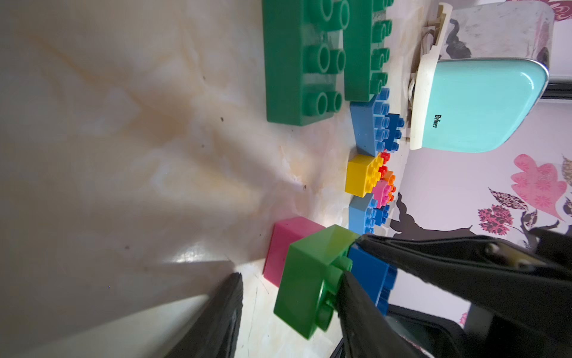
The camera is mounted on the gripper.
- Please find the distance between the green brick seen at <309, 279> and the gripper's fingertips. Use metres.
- Looks like 0.017 metres.
